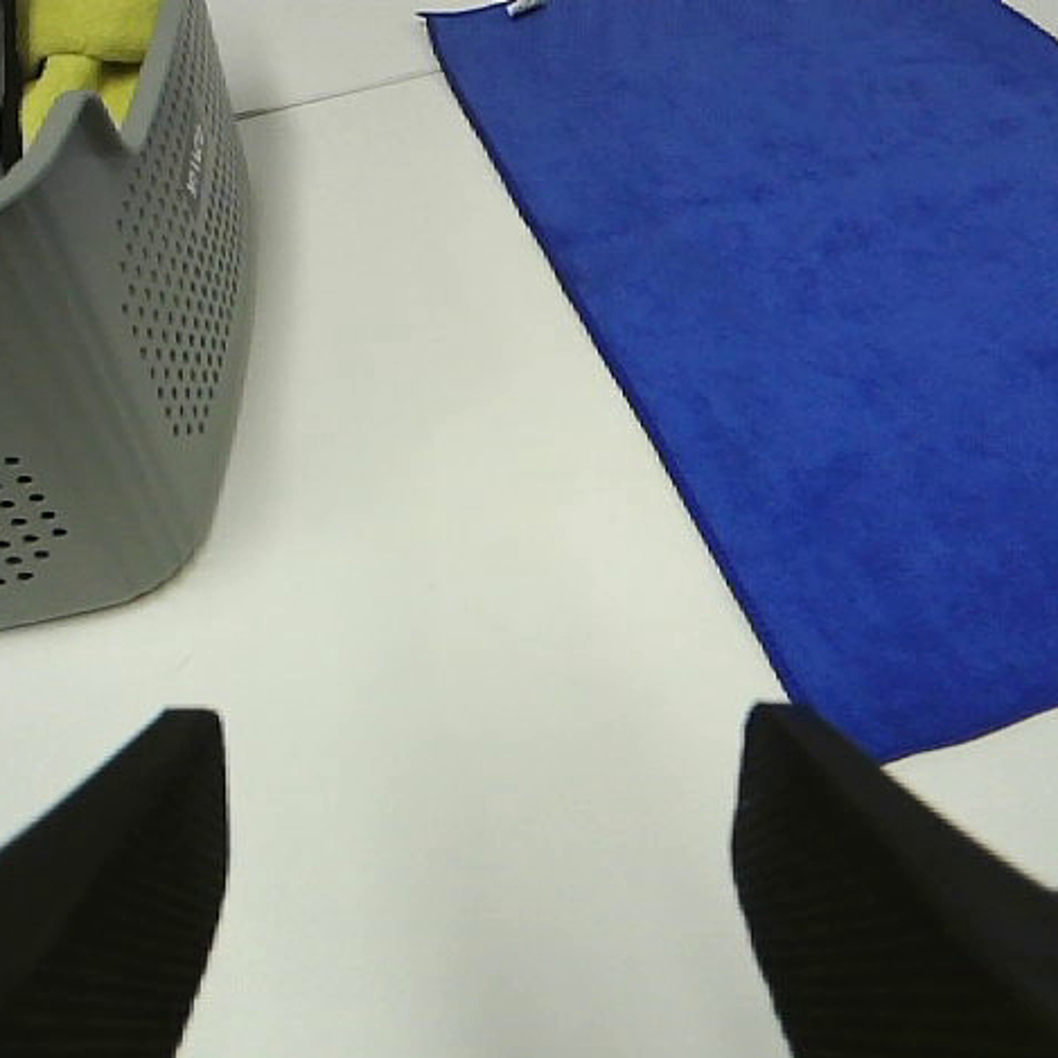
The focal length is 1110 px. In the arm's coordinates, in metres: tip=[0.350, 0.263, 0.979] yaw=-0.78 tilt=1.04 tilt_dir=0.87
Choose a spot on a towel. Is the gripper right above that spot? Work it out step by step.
Towel: pixel (869, 339)
Going straight down, the gripper lands: below the picture
Gap right in the picture: about 0.154 m
Gap up in the picture: about 0.326 m
Picture right, in the arm's axes = (cos(yaw), sin(yaw)) = (cos(-0.78), sin(-0.78)) = (0.711, -0.703)
Picture up, in the arm's axes = (-sin(yaw), cos(yaw)) = (0.703, 0.711)
Move = gap right * picture right + gap up * picture up = 0.154 * (0.711, -0.703) + 0.326 * (0.703, 0.711) = (0.339, 0.124) m
Goal = tip + move = (0.350, 0.263) + (0.339, 0.124) = (0.689, 0.387) m
Length of the move = sqrt(0.339^2 + 0.124^2) = 0.361 m
Lined up (within 0.02 m)? 0.361 >= 0.02, so no
